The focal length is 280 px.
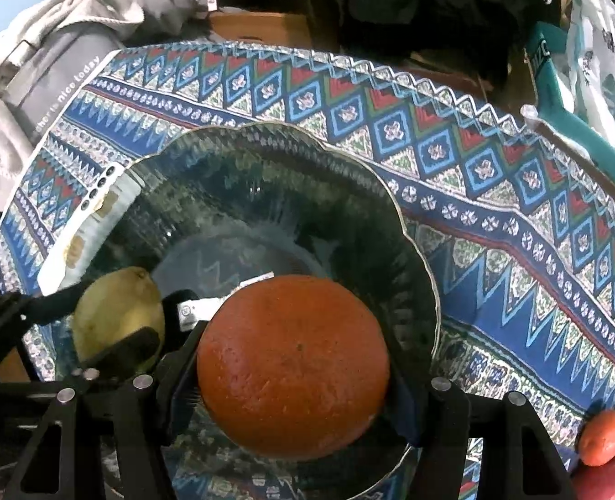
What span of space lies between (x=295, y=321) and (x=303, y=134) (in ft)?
0.356

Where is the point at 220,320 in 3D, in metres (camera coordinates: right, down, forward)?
(-0.029, 0.023, 0.088)

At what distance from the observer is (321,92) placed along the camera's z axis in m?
0.198

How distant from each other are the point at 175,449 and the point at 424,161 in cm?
26.1

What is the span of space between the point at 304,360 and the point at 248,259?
0.118 m

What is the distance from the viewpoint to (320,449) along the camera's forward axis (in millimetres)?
69

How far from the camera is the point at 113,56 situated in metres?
0.285

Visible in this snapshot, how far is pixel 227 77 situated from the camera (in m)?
0.222

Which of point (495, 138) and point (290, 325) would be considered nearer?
point (290, 325)

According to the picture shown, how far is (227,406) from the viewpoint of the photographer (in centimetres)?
7.1

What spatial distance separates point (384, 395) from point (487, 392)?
0.082 meters

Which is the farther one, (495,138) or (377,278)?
(495,138)

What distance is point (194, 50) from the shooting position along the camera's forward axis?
0.776 feet

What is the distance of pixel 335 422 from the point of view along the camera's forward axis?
0.067 metres

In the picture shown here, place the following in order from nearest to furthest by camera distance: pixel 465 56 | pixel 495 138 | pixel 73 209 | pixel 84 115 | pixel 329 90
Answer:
1. pixel 495 138
2. pixel 329 90
3. pixel 73 209
4. pixel 84 115
5. pixel 465 56

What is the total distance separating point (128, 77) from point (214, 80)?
145mm

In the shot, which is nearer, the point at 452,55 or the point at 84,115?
the point at 84,115

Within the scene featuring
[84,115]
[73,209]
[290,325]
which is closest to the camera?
[290,325]

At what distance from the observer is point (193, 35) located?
1.810 ft

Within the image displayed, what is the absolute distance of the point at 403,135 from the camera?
180 millimetres

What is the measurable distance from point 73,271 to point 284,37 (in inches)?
26.19

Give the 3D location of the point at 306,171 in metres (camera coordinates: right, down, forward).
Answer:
(0.000, -0.053, 0.185)

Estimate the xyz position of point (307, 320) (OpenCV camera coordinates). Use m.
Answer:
(0.000, 0.020, 0.080)
